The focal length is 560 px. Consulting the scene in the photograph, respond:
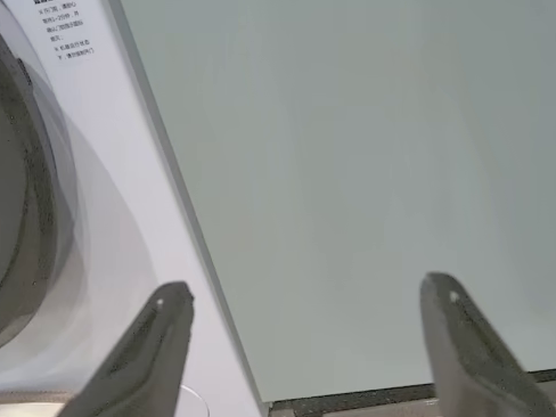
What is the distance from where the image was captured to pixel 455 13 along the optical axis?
39.6cm

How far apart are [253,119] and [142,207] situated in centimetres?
13.2

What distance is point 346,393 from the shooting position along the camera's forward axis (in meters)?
0.63

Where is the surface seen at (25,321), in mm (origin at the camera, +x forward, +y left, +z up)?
(532, 237, -108)

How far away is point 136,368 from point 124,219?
0.44 meters

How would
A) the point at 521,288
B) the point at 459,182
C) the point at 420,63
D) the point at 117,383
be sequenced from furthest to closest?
the point at 521,288 → the point at 459,182 → the point at 420,63 → the point at 117,383

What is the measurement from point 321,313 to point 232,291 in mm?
91

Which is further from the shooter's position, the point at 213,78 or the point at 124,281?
the point at 124,281

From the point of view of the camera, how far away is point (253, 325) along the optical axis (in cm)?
56.4

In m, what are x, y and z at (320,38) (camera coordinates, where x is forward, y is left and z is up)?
(0.411, -0.031, 0.124)

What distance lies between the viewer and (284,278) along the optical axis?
52.9 cm

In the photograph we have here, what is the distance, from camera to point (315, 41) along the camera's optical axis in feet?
1.35

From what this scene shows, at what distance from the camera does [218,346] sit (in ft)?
1.92

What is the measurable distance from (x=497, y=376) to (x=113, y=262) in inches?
19.31

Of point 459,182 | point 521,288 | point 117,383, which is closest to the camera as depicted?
point 117,383

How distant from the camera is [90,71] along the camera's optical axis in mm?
435

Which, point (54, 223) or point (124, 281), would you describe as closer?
point (54, 223)

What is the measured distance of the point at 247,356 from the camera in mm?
588

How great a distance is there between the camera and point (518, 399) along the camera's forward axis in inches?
3.05

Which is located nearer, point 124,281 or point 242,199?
point 242,199

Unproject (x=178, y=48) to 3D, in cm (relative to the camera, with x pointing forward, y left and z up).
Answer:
(42.1, 7.4, 11.7)

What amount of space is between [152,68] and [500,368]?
392 millimetres

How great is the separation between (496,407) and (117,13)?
0.41 m
